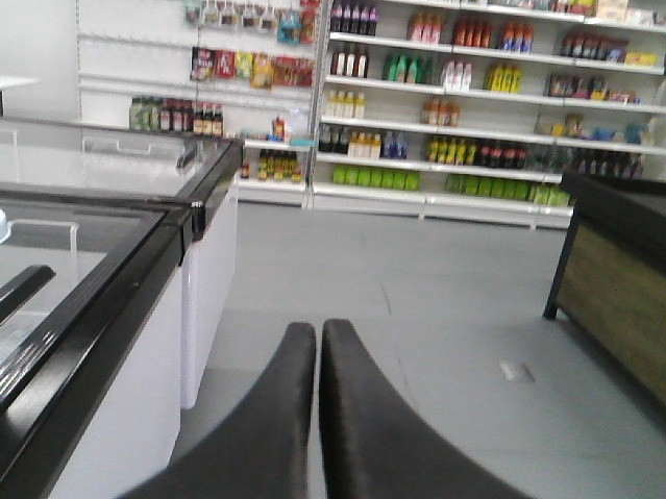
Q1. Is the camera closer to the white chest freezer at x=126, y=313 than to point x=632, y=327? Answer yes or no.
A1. Yes

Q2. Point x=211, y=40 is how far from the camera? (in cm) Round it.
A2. I'd estimate 386 cm.

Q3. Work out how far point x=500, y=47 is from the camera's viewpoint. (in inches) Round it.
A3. Maybe 152 in.

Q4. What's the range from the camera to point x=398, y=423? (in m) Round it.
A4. Around 0.08 m.

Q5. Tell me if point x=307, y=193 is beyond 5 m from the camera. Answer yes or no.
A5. No

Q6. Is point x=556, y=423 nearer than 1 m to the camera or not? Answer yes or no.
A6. No

